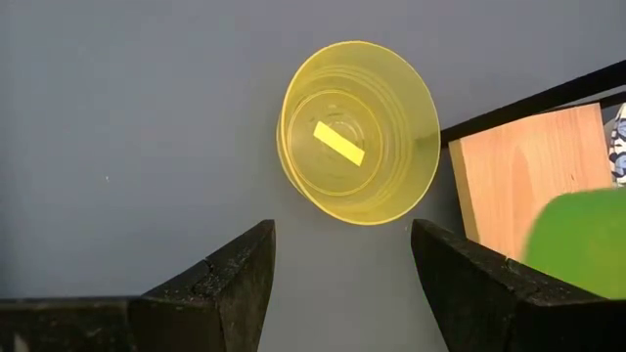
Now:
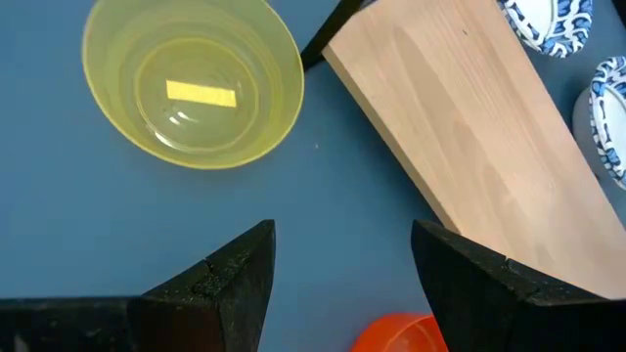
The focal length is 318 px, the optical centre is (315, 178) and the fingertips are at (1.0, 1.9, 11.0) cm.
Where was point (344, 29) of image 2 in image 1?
[477, 135]
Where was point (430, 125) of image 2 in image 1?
[514, 245]
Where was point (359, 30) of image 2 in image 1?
[488, 141]
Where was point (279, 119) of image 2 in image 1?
[384, 203]
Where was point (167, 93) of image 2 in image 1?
[314, 130]
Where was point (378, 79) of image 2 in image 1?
[486, 186]
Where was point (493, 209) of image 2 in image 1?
out of view
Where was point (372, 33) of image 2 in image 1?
[497, 146]
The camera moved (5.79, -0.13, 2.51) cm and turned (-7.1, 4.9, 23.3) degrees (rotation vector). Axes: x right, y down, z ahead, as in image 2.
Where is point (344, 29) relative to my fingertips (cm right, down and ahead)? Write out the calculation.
In image 1: (477, 135)
Lens distortion: small
Corrected for the turn = (477, 135) rotated by (7.1, -4.9, -23.3) degrees = (412, 41)
Parallax in x = 412 - 344 = 68 px
Pixels from centre = 412 - 315 = 97 px
Depth = (focal length × move right - pixels from centre × move ahead) / parallax = (318 × 5.79 - 97 × 2.51) / 68 = (1841.22 - 243.47) / 68 = 1597.75 / 68 = 23.5 cm
Right of the camera = (x - centre x) × depth / focal length = (344 - 315) × 23.5 / 318 = 2.1 cm
Down from the camera = (y - centre y) × depth / focal length = (29 - 178) × 23.5 / 318 = -11.0 cm
From the fingertips = (right, down, depth) - fingertips = (2.1, -11.0, 23.5) - (1.0, 1.9, 11.0) = (1.1, -12.9, 12.5) cm
Is that point where the fingertips would close? no
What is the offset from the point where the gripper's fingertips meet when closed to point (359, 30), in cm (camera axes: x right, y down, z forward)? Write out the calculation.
In image 1: (488, 141)
Lens distortion: small
Corrected for the turn = (488, 141) rotated by (7.1, -4.9, -23.3) degrees = (424, 43)
Parallax in x = 424 - 359 = 65 px
Pixels from centre = 424 - 315 = 109 px
Depth = (focal length × move right - pixels from centre × move ahead) / parallax = (318 × 5.79 - 109 × 2.51) / 65 = (1841.22 - 273.59) / 65 = 1567.63 / 65 = 24.1 cm
Right of the camera = (x - centre x) × depth / focal length = (359 - 315) × 24.1 / 318 = 3.3 cm
Down from the camera = (y - centre y) × depth / focal length = (30 - 178) × 24.1 / 318 = -11.2 cm
From the fingertips = (right, down, depth) - fingertips = (3.3, -11.2, 24.1) - (1.0, 1.9, 11.0) = (2.3, -13.1, 13.1) cm
Is that point where the fingertips would close? no
